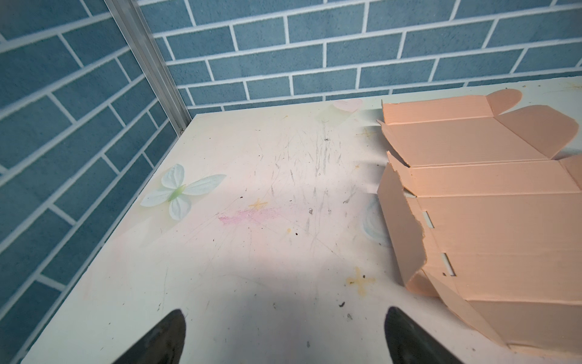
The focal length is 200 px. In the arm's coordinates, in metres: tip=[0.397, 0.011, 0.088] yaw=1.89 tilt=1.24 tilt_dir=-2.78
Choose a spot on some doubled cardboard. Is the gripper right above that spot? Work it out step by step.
Doubled cardboard: pixel (486, 230)
Going straight down, the gripper lands at: (294, 353)
Offset right in the picture ≈ 0.186 m
Offset up in the picture ≈ 0.083 m
Picture right, in the arm's axes = (cos(yaw), sin(yaw)) = (cos(1.89), sin(1.89)) = (-0.314, 0.949)
Picture up, in the arm's axes = (-sin(yaw), cos(yaw)) = (-0.949, -0.314)
Move = offset right × picture right + offset up × picture up = 0.186 × (-0.314, 0.949) + 0.083 × (-0.949, -0.314) = (-0.137, 0.150) m
Goal = tip + move = (0.397, 0.011) + (-0.137, 0.150) = (0.260, 0.161) m
Distance to move = √((-0.137)² + 0.150²) = 0.203 m
Lined up (within 0.02 m)? 0.203 ≥ 0.02, so no
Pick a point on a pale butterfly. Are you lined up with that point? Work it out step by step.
Pale butterfly: pixel (172, 192)
Going straight down, the gripper lands at: (294, 353)
Offset right in the picture ≈ -0.167 m
Offset up in the picture ≈ 0.184 m
Picture right, in the arm's axes = (cos(yaw), sin(yaw)) = (cos(1.89), sin(1.89)) = (-0.314, 0.949)
Picture up, in the arm's axes = (-sin(yaw), cos(yaw)) = (-0.949, -0.314)
Move = offset right × picture right + offset up × picture up = -0.167 × (-0.314, 0.949) + 0.184 × (-0.949, -0.314) = (-0.122, -0.216) m
Goal = tip + move = (0.397, 0.011) + (-0.122, -0.216) = (0.275, -0.205) m
Distance to move = √((-0.122)² + (-0.216)²) = 0.248 m
Lined up (within 0.02 m)? 0.248 ≥ 0.02, so no
